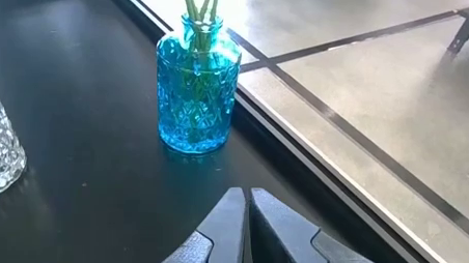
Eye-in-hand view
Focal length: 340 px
(1) Quick check: width of the blue vase in centimeters? Digits only.
Solution: 5.9
